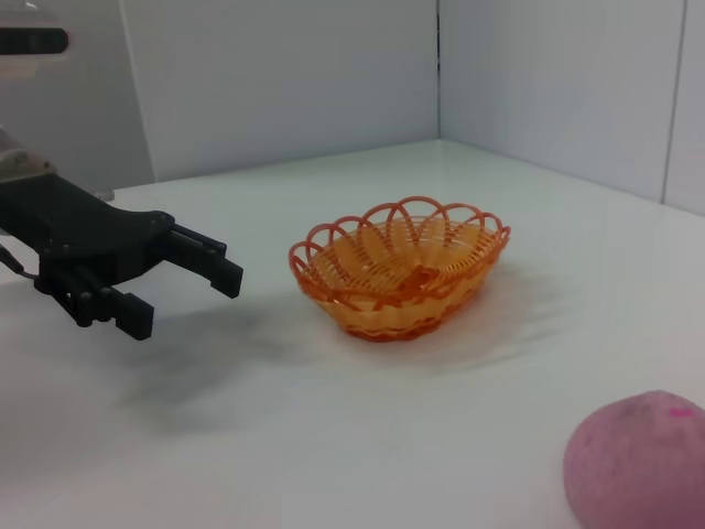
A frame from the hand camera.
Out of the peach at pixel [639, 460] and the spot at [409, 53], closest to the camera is the peach at pixel [639, 460].
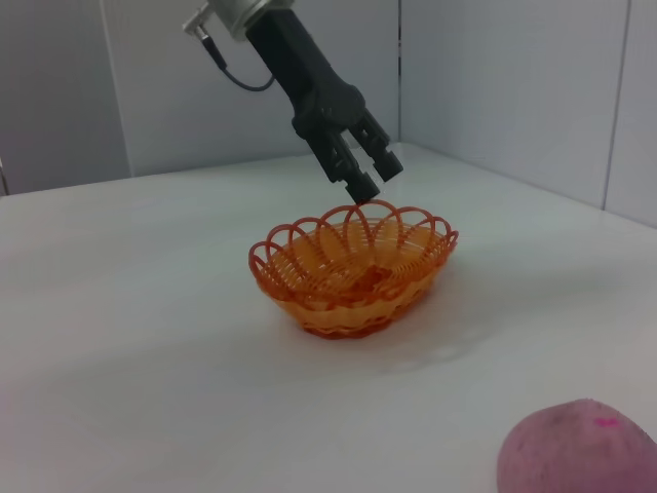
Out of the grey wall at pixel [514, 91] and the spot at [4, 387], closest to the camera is the spot at [4, 387].
